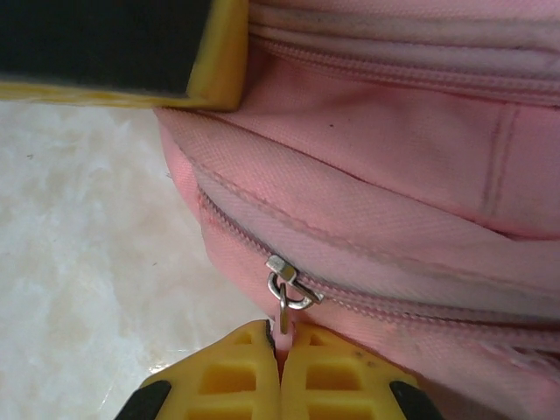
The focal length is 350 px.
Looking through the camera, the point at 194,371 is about seven centimetres away.
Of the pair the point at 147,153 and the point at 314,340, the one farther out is the point at 147,153.
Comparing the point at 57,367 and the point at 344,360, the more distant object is the point at 57,367.
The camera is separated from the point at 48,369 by thirteen centimetres.
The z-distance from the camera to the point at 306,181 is seven centimetres.
